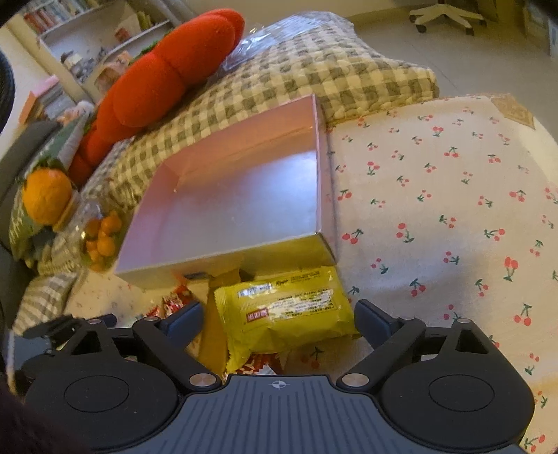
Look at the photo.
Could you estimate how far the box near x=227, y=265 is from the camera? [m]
Maybe 0.204 m.
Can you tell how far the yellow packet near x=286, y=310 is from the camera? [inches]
It's roughly 6.1 in from the lens.
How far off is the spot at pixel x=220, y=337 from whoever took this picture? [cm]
Looks like 18.2 cm.
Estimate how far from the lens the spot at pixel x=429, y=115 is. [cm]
Close to 22.7 cm.
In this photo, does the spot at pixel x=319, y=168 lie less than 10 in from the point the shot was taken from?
yes
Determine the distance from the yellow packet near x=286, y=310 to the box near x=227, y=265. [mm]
Looks like 71 mm.
